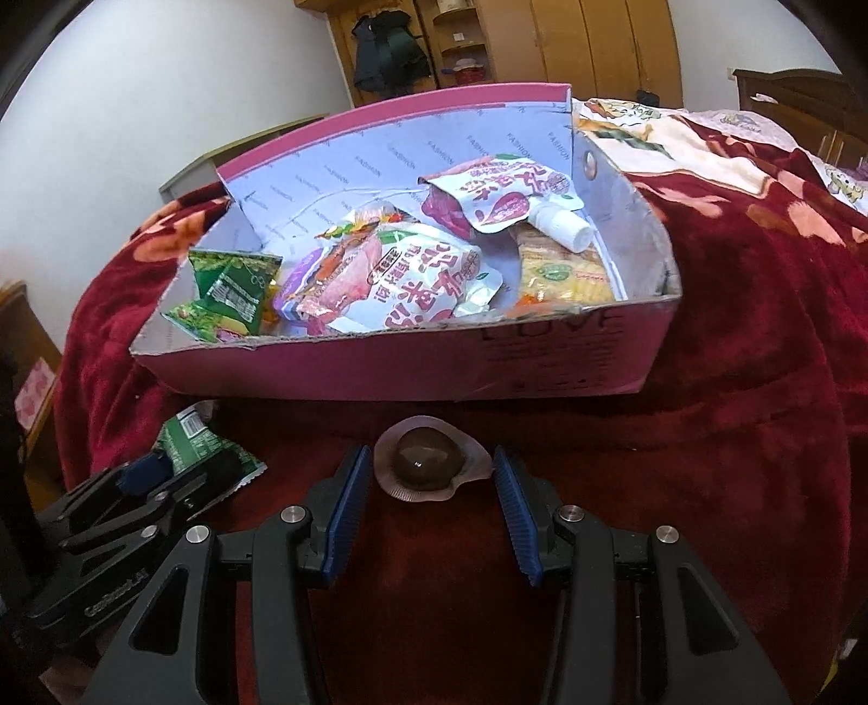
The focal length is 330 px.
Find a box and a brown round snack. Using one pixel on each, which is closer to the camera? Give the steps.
Box: at (291, 187), depth ≈ 22.3 cm
Brown round snack: at (429, 459), depth ≈ 11.9 cm
Compare the depths: 11.9 < 22.3
Closer: brown round snack
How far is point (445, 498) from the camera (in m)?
0.115
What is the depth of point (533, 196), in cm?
14.3
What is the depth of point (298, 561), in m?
0.063
